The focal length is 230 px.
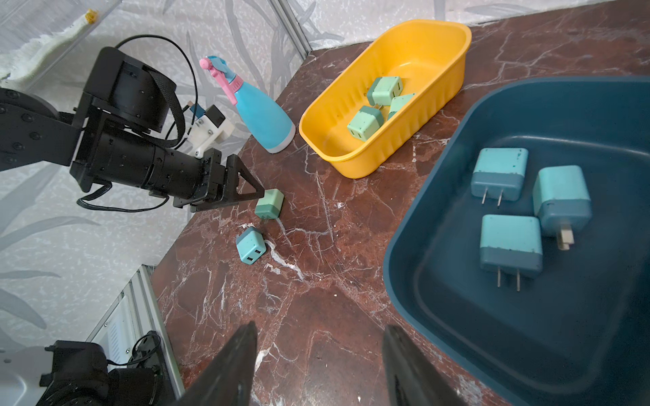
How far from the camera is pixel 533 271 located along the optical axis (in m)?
0.185

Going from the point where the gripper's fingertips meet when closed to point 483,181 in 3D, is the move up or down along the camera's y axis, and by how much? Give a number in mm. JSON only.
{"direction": "up", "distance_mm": 72}

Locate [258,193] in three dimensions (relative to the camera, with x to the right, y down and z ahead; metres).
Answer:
(-0.095, -0.016, 0.368)

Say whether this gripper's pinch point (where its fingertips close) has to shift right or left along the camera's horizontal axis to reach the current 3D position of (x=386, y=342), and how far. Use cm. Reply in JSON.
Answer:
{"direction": "right", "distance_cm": 2.7}

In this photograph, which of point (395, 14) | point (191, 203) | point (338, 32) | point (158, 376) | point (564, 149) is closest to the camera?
point (564, 149)

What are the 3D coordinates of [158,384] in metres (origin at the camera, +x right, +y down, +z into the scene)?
(-0.247, 0.262, 0.355)

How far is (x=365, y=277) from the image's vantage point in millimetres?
281

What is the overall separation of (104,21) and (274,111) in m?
0.352

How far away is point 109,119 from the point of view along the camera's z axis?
241mm

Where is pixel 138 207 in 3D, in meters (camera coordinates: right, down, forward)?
(-0.430, 0.006, 0.552)

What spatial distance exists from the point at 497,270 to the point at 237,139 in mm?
640

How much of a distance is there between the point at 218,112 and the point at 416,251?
33.5cm

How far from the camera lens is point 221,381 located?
0.211ft

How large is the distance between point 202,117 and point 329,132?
21.4 cm

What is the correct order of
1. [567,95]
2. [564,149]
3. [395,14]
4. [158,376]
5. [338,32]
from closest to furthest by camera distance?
[567,95]
[564,149]
[158,376]
[395,14]
[338,32]

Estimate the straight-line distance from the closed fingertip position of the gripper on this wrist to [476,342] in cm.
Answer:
18.5

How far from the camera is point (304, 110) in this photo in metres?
0.531

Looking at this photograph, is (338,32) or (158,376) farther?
(338,32)

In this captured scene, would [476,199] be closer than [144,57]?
Yes

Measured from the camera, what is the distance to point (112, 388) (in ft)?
1.027

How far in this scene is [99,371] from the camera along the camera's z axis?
0.297m

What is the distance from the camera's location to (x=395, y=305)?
0.189m

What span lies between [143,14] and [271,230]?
489 mm

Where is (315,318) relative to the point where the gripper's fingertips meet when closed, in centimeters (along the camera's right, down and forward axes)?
(-0.3, 8.4, 19.5)

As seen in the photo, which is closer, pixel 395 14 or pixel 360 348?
pixel 360 348

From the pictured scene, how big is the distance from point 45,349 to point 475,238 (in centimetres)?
52.1

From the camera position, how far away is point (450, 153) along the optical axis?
0.232 meters
